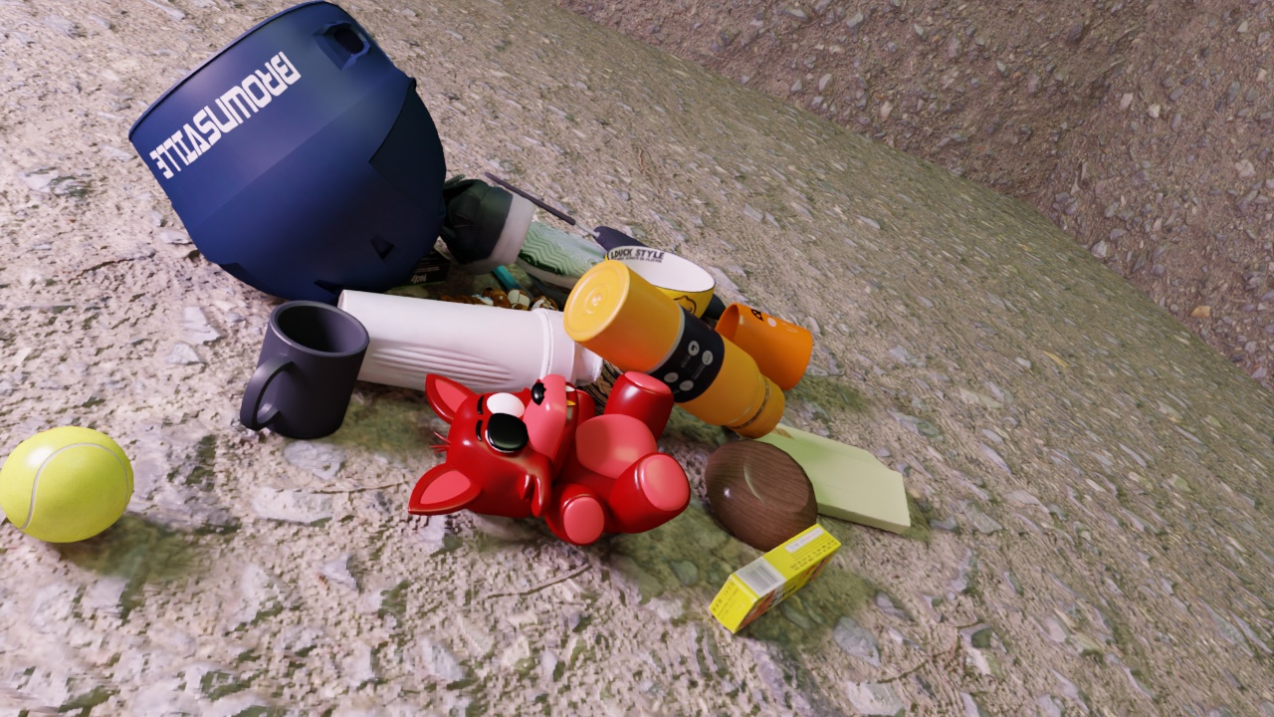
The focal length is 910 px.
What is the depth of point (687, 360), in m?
0.777
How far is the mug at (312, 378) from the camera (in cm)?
66.8
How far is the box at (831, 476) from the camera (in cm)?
93.4
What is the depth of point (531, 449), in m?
0.639
